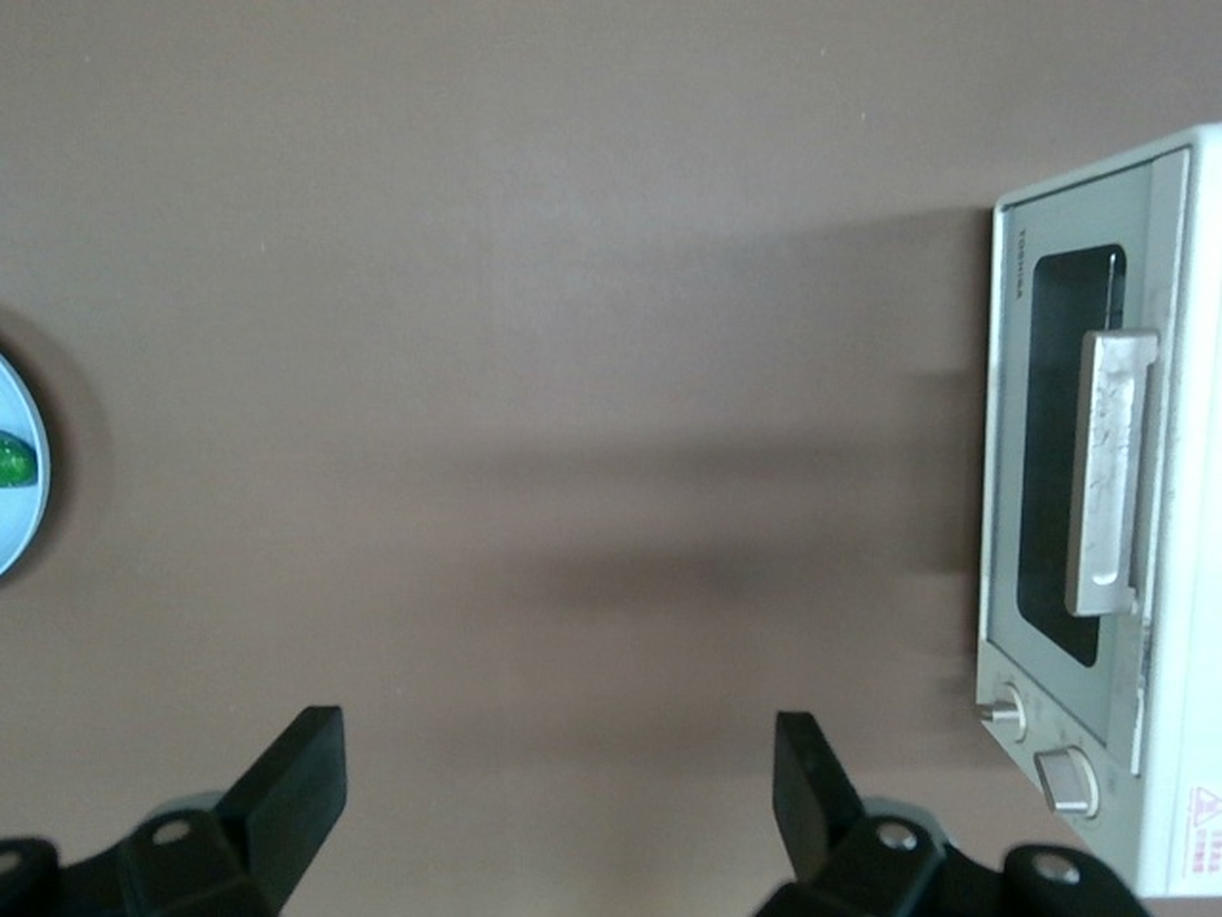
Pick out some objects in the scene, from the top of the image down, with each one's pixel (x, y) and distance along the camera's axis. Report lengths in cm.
- green vegetable: [18, 461], 51.3 cm
- light blue plate: [21, 509], 53.0 cm
- white microwave oven: [1100, 658], 38.0 cm

